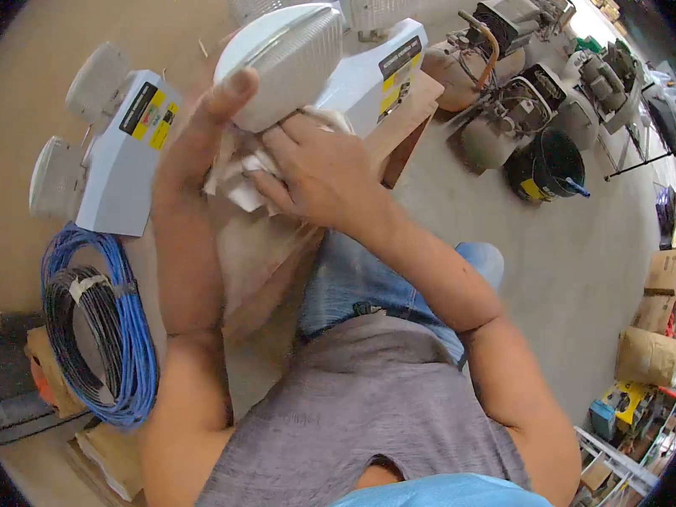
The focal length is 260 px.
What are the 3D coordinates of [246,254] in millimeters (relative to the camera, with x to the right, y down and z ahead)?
(-138, 2, 377)

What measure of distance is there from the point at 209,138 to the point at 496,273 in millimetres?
645

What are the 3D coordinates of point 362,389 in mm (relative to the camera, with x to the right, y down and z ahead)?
(29, 158, 273)

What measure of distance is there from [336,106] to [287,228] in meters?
0.198

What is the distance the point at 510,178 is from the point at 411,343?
932 mm

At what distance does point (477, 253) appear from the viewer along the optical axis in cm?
58.4

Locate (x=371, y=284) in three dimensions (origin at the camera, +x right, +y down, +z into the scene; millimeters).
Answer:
(66, 61, 509)

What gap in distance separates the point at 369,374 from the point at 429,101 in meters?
0.444

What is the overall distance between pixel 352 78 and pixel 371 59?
1.45 inches

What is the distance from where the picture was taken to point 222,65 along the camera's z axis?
12.6cm

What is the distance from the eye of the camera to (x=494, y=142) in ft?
2.674

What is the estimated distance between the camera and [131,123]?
0.261 metres

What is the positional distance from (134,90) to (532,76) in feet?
3.548

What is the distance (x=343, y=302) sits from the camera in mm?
500

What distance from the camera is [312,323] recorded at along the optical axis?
49.5 centimetres

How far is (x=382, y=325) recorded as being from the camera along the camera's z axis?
408mm

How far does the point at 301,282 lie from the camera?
515mm

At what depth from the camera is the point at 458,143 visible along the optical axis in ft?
3.082
